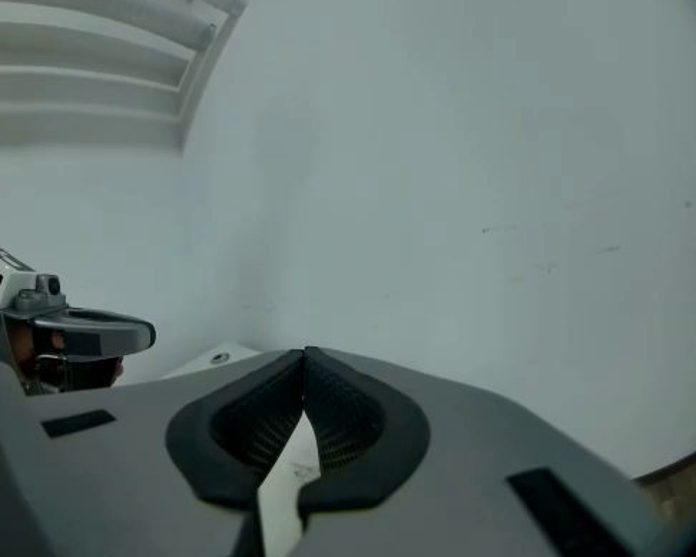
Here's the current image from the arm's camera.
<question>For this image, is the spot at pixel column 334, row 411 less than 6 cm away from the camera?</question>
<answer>no</answer>
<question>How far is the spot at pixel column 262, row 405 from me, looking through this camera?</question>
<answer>7.2 cm</answer>
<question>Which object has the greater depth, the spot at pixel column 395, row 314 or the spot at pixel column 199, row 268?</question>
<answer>the spot at pixel column 199, row 268</answer>
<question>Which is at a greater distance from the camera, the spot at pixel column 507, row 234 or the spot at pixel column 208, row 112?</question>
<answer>the spot at pixel column 208, row 112</answer>
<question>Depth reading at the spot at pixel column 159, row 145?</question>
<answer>59.5 cm</answer>
